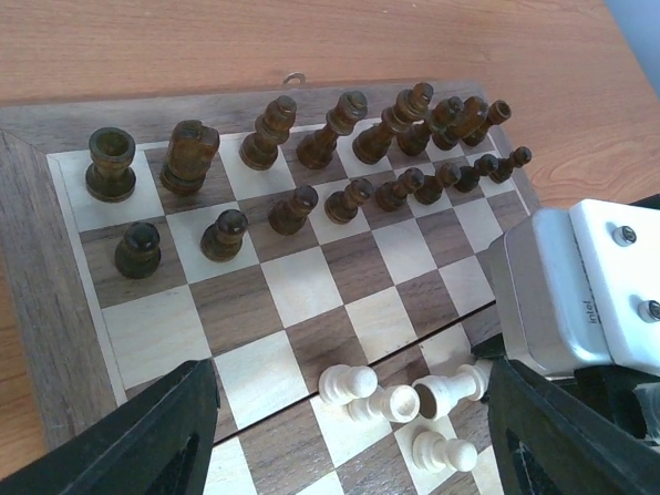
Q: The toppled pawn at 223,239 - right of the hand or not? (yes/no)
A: no
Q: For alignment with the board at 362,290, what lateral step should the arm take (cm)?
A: right by 0.4 cm
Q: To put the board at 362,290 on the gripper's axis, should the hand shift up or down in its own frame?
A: down
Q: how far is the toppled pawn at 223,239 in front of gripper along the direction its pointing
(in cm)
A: 7.3 cm
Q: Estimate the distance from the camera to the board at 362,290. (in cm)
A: 20.4 cm
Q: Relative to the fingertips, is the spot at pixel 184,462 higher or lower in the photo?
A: lower
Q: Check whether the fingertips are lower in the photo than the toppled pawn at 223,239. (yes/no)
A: yes
